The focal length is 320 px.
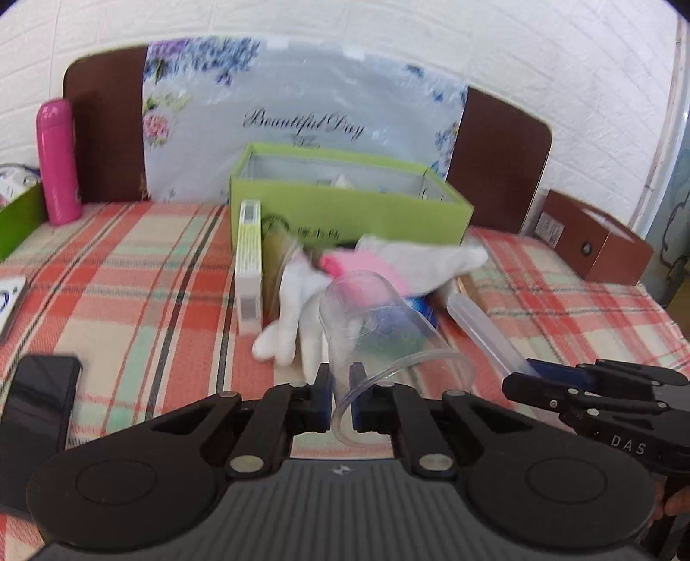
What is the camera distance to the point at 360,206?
0.336 metres

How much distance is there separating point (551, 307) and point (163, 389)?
1.569ft

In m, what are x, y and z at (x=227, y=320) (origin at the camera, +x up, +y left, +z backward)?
(-0.026, 0.101, -0.275)

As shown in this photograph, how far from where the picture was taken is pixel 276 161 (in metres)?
0.438

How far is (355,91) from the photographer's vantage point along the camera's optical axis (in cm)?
39.3

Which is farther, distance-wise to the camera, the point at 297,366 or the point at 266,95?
the point at 266,95

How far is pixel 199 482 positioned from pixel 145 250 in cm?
35.3

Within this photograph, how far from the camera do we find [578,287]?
45.2 cm

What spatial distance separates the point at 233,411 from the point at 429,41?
535 millimetres

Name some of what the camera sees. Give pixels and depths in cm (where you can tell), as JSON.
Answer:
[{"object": "floral board", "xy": [302, 108], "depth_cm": 39.9}, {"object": "pink bottle", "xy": [58, 162]}, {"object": "black phone", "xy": [37, 414]}, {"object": "clear plastic cup", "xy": [380, 328]}, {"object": "brown box", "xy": [597, 244], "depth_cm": 43.5}, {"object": "open green box", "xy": [349, 203], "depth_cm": 33.2}]

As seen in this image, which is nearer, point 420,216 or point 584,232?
point 420,216

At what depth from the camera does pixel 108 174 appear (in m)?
0.394

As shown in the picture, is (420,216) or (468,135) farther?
(468,135)

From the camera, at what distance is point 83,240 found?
320 millimetres

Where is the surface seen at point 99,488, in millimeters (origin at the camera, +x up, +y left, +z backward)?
(-39, 48, -41)

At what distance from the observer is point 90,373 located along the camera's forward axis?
0.640ft

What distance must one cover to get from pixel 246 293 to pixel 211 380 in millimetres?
73

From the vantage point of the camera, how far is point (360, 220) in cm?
34.7
